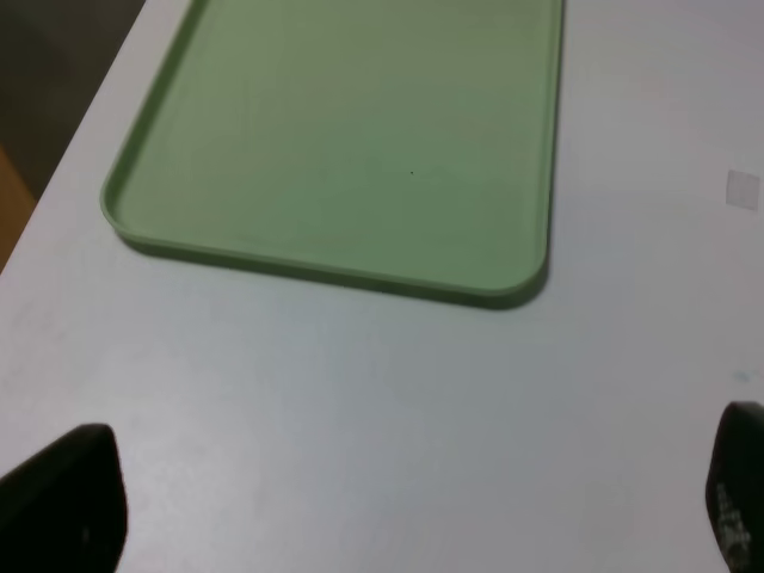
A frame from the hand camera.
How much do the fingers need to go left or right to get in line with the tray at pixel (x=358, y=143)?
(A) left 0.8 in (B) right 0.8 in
(A)
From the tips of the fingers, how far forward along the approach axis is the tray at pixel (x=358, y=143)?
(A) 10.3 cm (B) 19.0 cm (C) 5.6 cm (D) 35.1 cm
(D)
